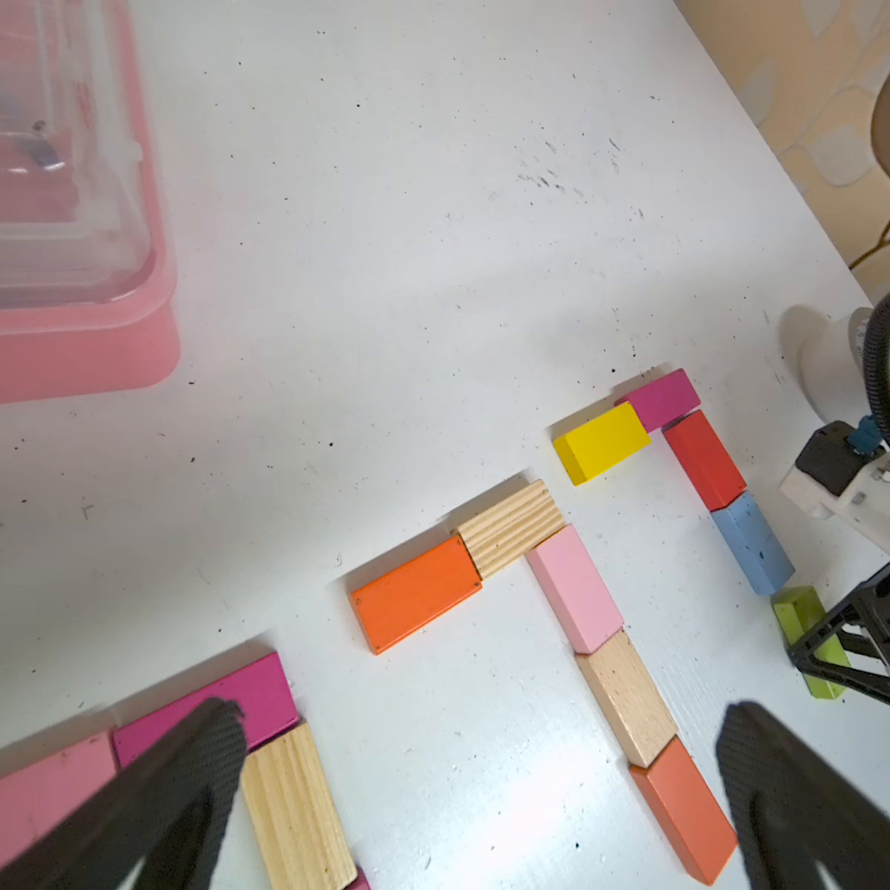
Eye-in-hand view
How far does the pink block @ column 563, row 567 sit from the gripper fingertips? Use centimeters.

about 18.3 centimeters

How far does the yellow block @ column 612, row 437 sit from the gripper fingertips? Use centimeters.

about 24.0 centimeters

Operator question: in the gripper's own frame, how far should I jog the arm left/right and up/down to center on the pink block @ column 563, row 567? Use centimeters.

right by 4.3 centimeters, down by 9.1 centimeters

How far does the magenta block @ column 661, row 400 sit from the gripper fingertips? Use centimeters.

about 28.5 centimeters

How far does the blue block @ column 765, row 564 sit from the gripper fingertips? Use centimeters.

about 30.5 centimeters

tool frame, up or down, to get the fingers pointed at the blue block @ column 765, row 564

down

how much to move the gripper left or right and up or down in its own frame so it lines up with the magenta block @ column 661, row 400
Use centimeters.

right by 12.2 centimeters, down by 4.0 centimeters

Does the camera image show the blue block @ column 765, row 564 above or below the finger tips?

above

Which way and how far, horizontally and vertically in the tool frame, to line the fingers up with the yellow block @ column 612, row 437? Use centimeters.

right by 8.1 centimeters, down by 5.0 centimeters

